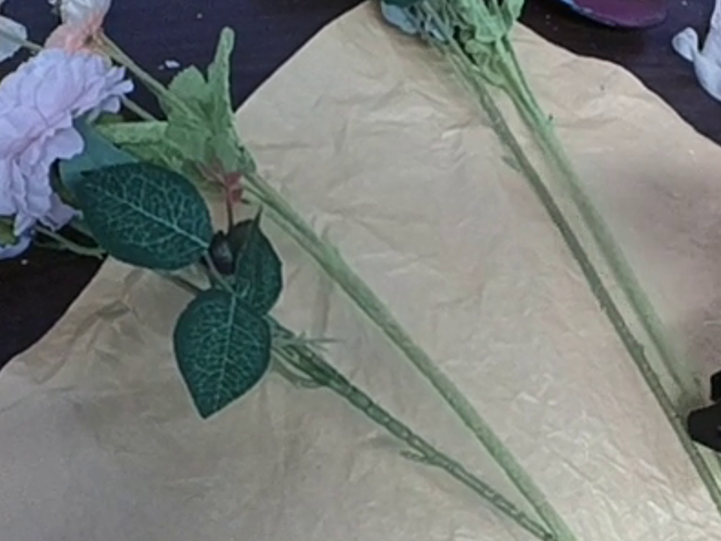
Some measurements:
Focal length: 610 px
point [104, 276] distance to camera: 10 in.
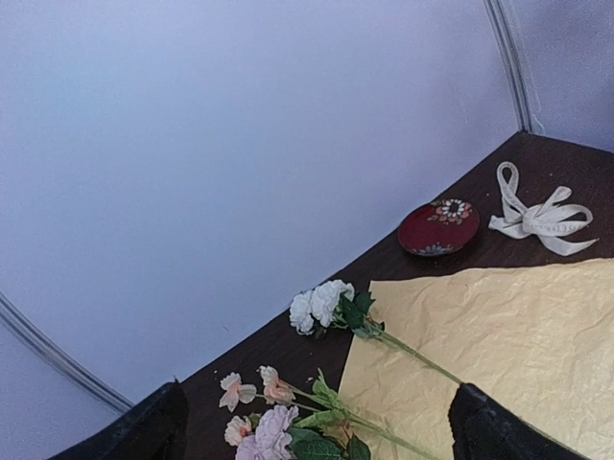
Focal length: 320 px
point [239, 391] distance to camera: 19 in.
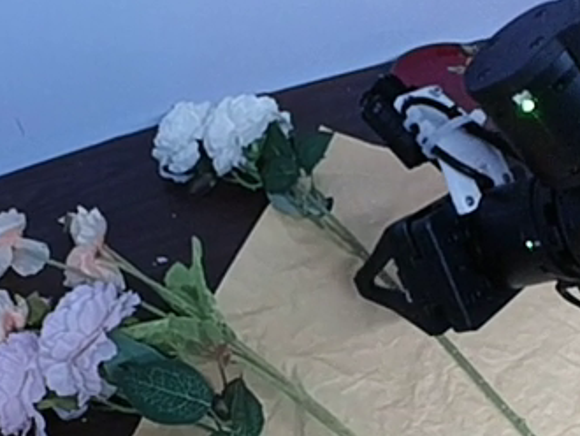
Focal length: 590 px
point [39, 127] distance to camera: 21 in.
